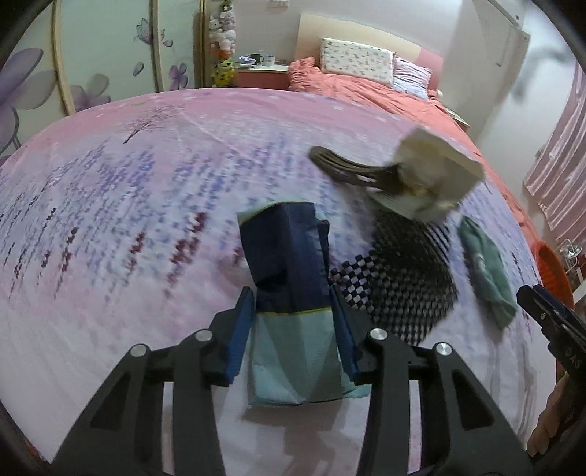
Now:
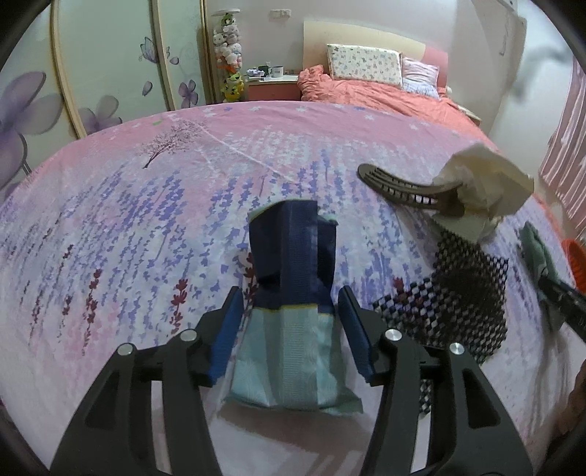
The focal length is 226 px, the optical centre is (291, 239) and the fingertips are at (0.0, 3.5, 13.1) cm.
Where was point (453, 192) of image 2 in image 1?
[393, 172]
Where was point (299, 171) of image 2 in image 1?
[255, 150]
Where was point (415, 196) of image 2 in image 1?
[358, 175]
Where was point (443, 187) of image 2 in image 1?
[383, 167]
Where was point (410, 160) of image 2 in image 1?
[367, 146]
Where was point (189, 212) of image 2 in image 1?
[156, 180]
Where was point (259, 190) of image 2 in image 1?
[217, 164]
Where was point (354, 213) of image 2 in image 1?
[296, 187]
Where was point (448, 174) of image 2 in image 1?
[396, 158]
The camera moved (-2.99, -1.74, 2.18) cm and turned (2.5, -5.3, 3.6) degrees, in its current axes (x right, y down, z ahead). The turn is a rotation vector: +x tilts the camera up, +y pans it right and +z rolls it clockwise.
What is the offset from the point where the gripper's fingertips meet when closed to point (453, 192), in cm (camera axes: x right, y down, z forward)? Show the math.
Match in image 1: (393, 172)
Lens distortion: too large to triangulate
Depth by eye ≈ 13.7 cm
Right of the camera ≈ 12.3 cm
Down from the camera ≈ -3.5 cm
From the fingertips = (right, down, depth) - fingertips = (12.3, -3.5, 13.7) - (0.0, 3.5, 13.1) = (12.3, -7.0, 0.6) cm
Between the fingers? no
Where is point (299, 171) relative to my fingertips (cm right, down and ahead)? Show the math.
Match in image 1: (255, 150)
Lens distortion: too large to triangulate
Depth by eye ≈ 20.5 cm
Right of the camera = (x - centre x) * depth / focal length = (299 - 291) * 20.5 / 226 = 0.7 cm
Down from the camera = (y - centre y) * depth / focal length = (171 - 239) * 20.5 / 226 = -6.2 cm
From the fingertips = (right, down, depth) - fingertips = (0.7, -6.2, 20.5) - (0.0, 3.5, 13.1) = (0.7, -9.7, 7.4) cm
Between the fingers? no
